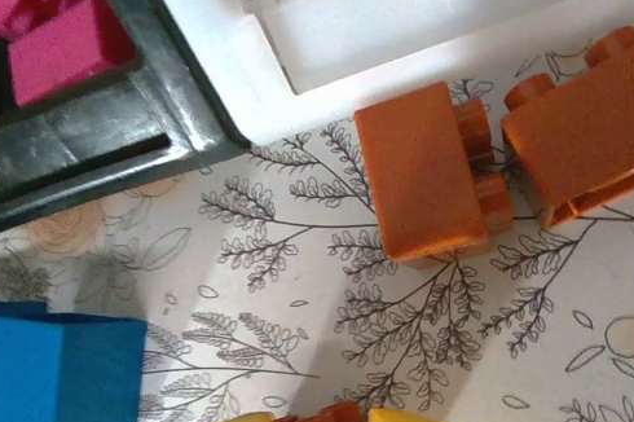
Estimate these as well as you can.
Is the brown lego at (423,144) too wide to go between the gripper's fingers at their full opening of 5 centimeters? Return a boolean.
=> False
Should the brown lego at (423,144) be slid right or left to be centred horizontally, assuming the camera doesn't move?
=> Left.
